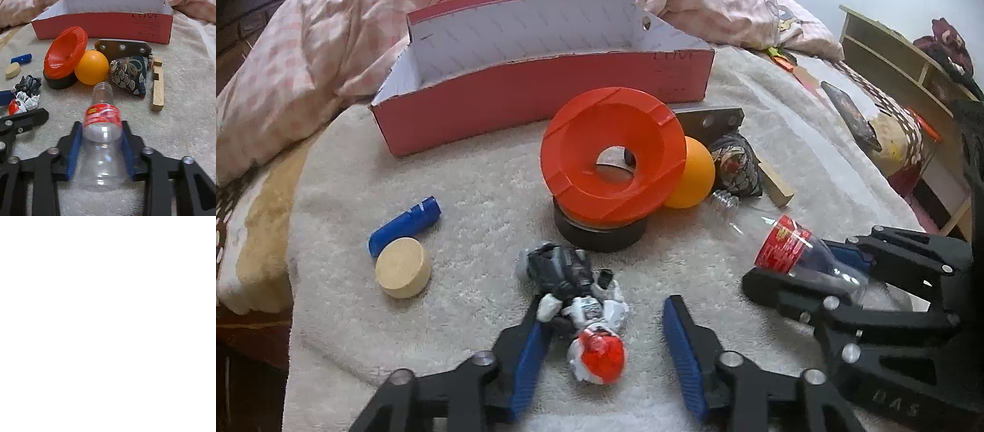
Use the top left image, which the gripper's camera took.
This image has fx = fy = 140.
How wide is the orange ball @ (92,70) where the fingers would close on it in centimeters?

~3.3 centimeters

What's the z-distance of the orange ball @ (92,70) from the camera in centimeters?

~13.8 centimeters

